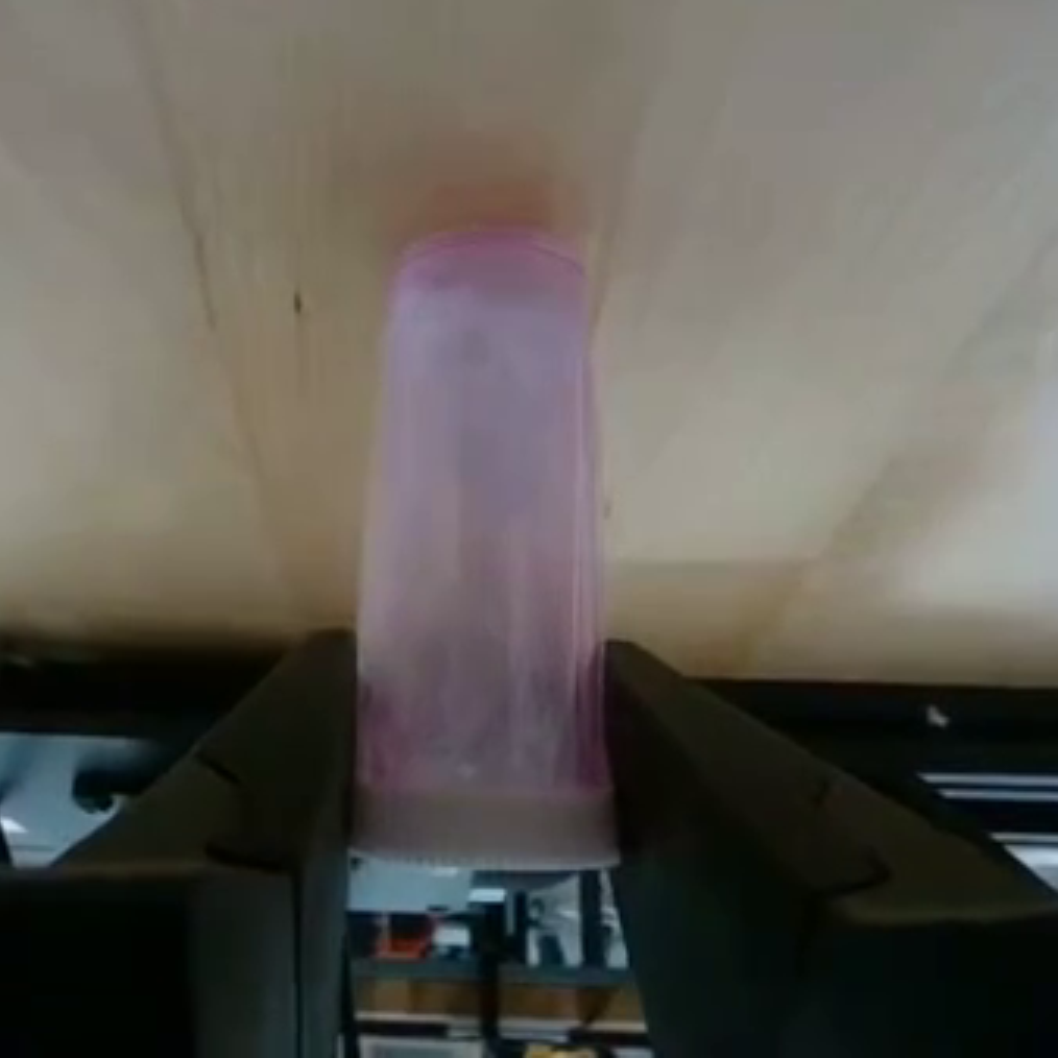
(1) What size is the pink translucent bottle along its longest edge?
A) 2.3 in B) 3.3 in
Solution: A) 2.3 in
